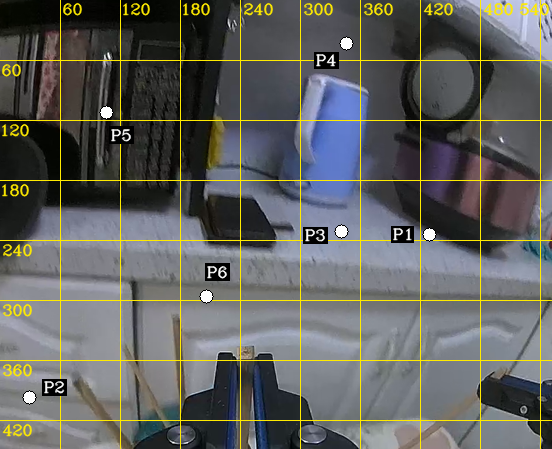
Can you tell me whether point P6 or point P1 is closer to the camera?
point P6
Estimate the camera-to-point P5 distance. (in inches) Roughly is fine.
16in
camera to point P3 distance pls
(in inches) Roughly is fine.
23in
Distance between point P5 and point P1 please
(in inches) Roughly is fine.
24in
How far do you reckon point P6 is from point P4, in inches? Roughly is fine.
28in
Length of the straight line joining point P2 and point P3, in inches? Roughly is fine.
22in
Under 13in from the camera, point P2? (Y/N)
N
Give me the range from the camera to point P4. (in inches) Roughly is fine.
32in
